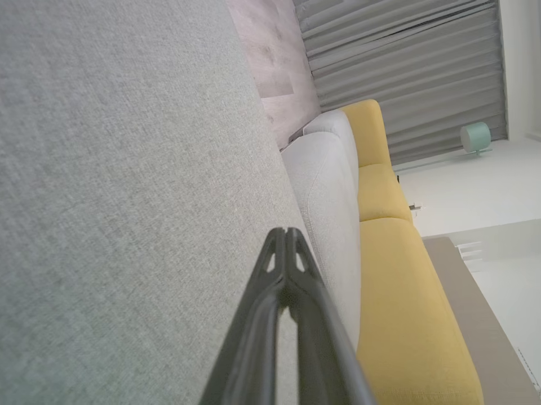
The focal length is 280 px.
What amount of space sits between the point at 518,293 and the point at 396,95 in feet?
8.51

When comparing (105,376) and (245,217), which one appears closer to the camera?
(105,376)

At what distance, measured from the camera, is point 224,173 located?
0.22m

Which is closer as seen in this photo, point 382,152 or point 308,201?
point 308,201

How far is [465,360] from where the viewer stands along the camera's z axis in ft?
2.50

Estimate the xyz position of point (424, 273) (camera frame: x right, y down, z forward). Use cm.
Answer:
(66.8, 30.6, 114.1)

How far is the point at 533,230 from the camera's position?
1.66 meters

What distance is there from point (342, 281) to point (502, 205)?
1.92 m

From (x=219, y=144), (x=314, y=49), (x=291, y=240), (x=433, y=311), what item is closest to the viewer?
(x=291, y=240)

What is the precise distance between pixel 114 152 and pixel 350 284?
768 mm

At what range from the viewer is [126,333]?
12.1cm

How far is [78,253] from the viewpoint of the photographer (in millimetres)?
111

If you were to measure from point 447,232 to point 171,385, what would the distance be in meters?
2.13

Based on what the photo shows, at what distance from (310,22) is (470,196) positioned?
2616mm

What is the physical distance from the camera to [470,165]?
9.133 feet

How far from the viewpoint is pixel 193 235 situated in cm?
17.0

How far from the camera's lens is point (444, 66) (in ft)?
10.06

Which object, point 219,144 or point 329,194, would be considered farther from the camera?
point 329,194

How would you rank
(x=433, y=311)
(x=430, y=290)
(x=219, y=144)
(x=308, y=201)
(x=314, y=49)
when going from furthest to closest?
(x=314, y=49) > (x=430, y=290) > (x=433, y=311) > (x=308, y=201) > (x=219, y=144)

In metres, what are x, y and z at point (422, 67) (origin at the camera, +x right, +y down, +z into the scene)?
(1.768, -1.571, 3.129)

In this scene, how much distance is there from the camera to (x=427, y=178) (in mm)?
2839

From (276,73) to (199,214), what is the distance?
1970 mm

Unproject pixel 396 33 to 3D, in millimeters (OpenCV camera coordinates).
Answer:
(1428, -1926, 3081)
